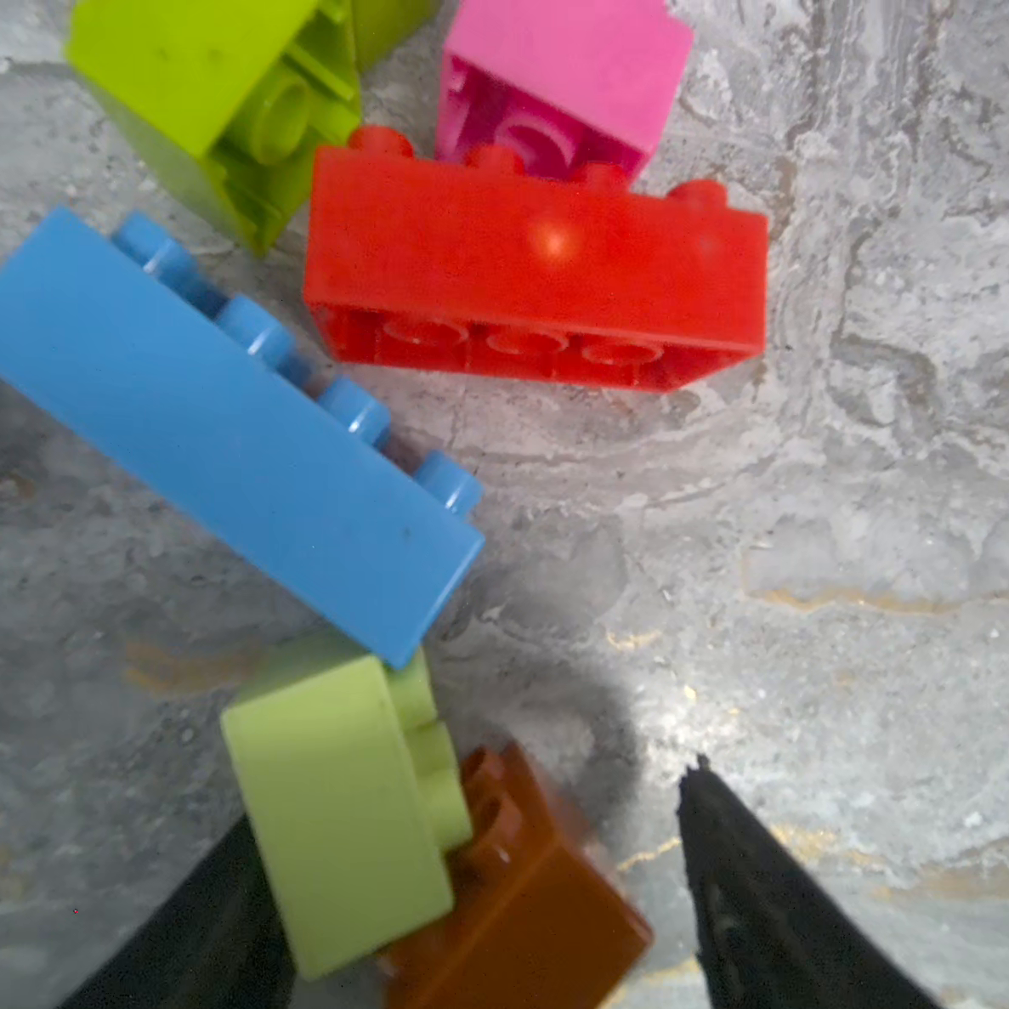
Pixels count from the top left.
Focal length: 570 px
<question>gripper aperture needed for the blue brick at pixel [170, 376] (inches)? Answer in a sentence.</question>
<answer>The real-world width of the blue brick at pixel [170, 376] is close to 1 inch.</answer>
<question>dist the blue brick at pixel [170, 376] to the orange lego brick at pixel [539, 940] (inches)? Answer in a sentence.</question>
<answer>The real-world distance between the blue brick at pixel [170, 376] and the orange lego brick at pixel [539, 940] is approximately 3 inches.</answer>
